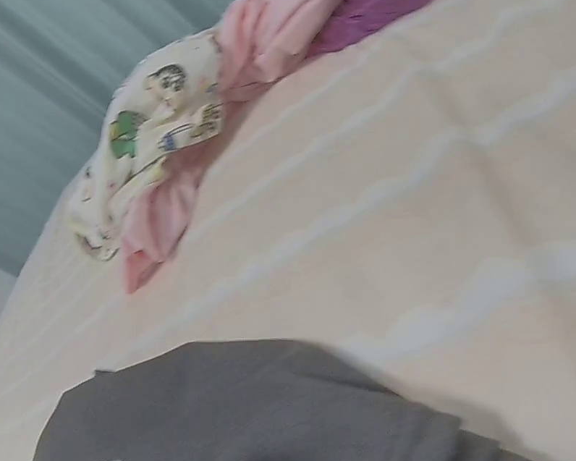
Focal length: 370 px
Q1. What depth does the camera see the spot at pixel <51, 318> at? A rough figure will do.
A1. 0.51 m.

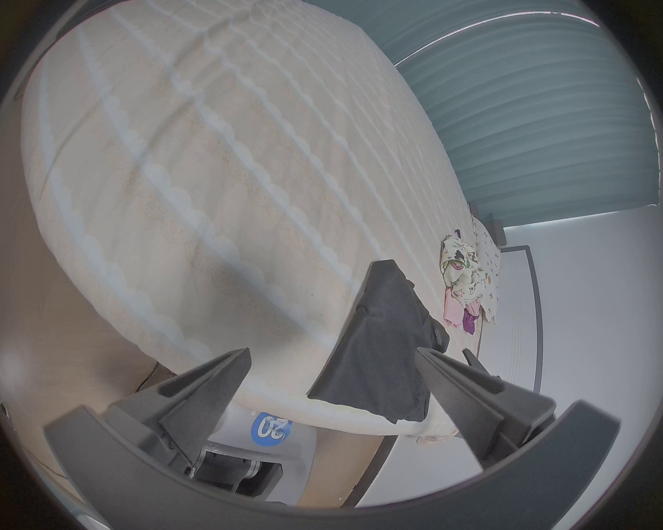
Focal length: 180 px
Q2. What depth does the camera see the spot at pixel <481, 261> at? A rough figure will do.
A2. 0.91 m.

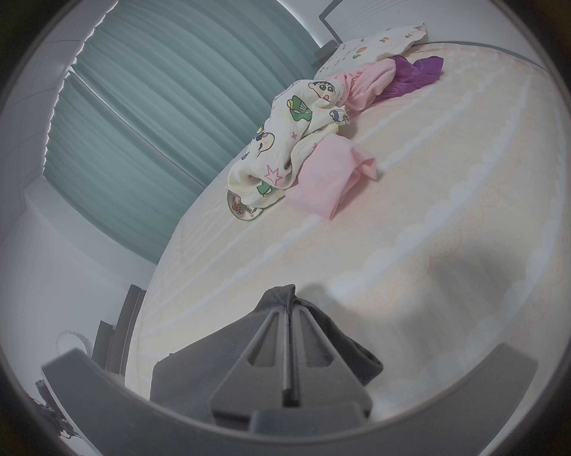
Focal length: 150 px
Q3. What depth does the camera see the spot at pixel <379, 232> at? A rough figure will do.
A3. 0.11 m.

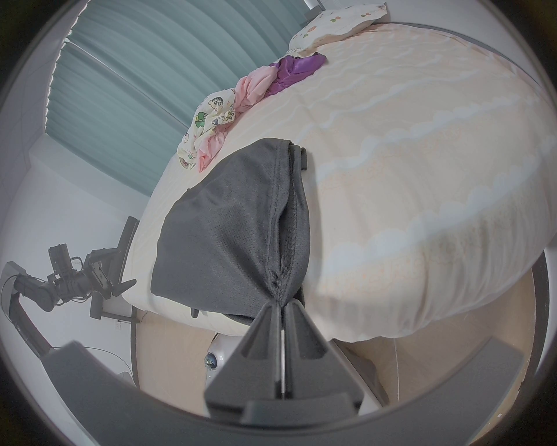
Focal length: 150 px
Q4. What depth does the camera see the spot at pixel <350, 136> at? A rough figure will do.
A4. 0.13 m.

